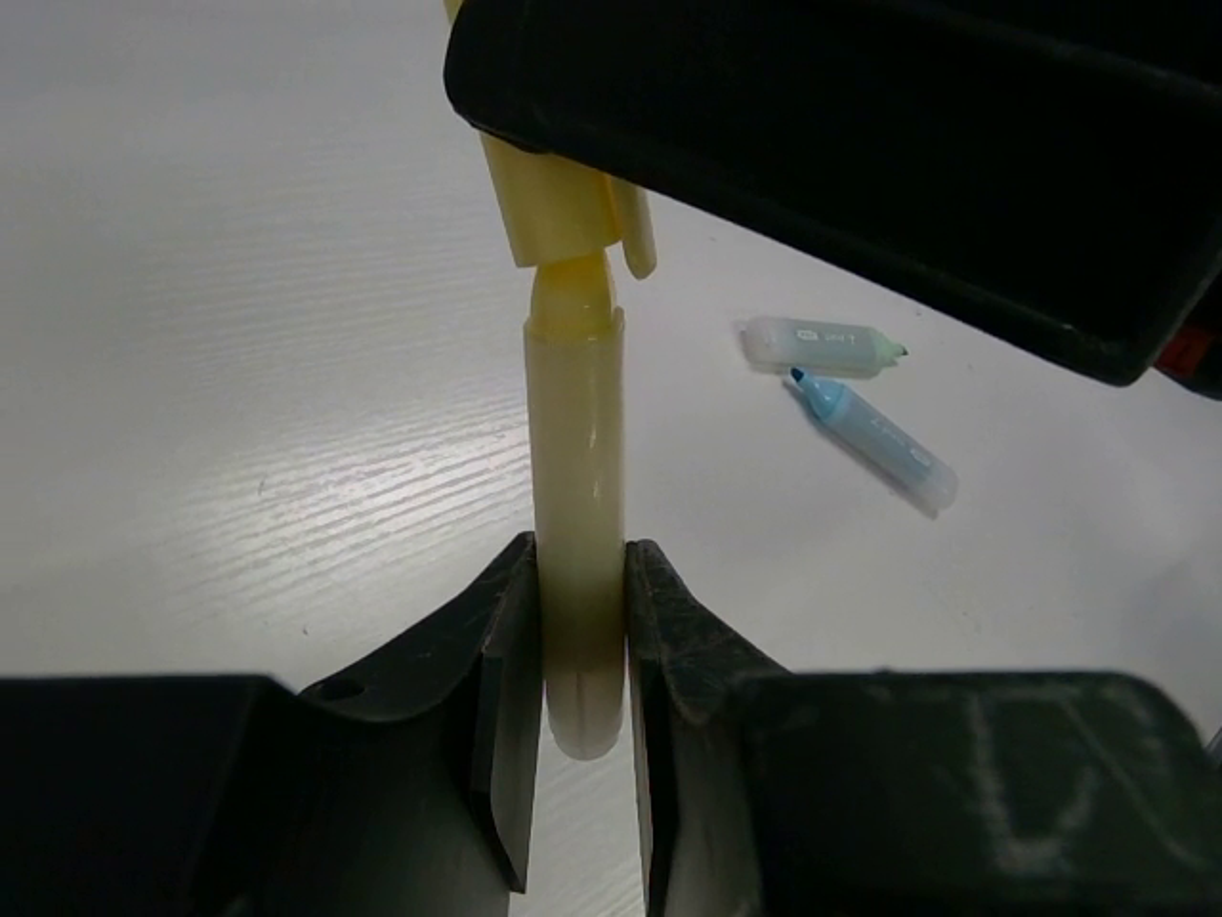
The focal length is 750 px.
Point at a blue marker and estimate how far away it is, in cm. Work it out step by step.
Location: (846, 415)
Edge pixels: (791, 369), (952, 501)
Apparent size = sqrt((952 - 791)^2 + (501 - 369)^2) = 208 px
Real size: about 10.4 cm
Distance = focal length * real size / apparent size = 750 * 10.4 / 208 = 37.5 cm
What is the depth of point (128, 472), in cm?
22.2
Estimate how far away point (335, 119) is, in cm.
30.5
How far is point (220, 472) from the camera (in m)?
0.23
